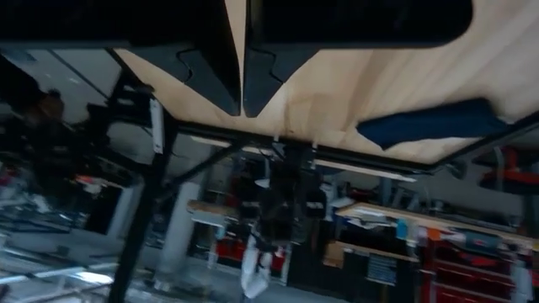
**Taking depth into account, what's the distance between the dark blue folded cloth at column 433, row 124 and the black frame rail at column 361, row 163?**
~315 mm

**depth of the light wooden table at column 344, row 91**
~482 mm

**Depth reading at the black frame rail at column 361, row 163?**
~793 mm

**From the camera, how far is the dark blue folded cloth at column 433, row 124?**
~492 mm

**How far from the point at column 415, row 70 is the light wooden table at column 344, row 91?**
~120 mm

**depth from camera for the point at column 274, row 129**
~729 mm

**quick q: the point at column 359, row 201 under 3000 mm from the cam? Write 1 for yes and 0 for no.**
1

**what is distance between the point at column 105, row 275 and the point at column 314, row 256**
~3489 mm

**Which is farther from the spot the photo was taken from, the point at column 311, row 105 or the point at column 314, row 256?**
the point at column 314, row 256

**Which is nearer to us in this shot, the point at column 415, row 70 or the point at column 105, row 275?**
the point at column 415, row 70

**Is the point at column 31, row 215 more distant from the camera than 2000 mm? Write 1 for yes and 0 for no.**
1

